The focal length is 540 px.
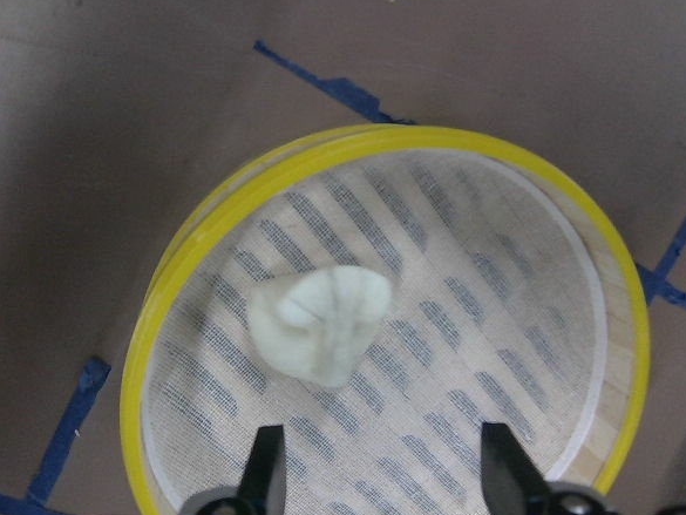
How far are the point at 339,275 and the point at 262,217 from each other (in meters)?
0.041

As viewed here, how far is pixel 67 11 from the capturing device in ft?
0.688

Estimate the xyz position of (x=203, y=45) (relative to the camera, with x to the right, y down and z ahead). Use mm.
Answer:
(-57, -87, 224)

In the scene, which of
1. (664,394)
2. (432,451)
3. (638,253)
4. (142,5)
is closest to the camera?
(142,5)

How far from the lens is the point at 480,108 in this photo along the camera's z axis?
258 millimetres

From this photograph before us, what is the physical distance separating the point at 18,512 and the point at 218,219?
183 millimetres

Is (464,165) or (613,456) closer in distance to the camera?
(464,165)

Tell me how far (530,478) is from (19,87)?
22.4cm

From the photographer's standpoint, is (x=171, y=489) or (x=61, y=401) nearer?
(x=171, y=489)

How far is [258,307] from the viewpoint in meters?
0.225

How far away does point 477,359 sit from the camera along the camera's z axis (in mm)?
262

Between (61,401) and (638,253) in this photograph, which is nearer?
(61,401)

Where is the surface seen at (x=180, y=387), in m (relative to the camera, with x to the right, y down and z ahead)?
(-0.066, 0.053, 0.219)

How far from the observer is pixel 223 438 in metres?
0.229

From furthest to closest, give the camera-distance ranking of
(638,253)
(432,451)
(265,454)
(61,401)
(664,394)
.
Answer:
(664,394) → (638,253) → (432,451) → (61,401) → (265,454)

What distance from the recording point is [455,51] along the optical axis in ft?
0.817

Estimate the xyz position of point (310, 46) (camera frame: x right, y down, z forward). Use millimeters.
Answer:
(-14, -91, 234)

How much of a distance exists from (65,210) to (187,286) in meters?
0.066

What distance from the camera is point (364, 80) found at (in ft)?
0.796

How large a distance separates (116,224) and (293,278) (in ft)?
0.262

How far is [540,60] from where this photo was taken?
26.0 cm

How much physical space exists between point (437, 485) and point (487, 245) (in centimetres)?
12.0

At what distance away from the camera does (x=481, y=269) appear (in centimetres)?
25.1
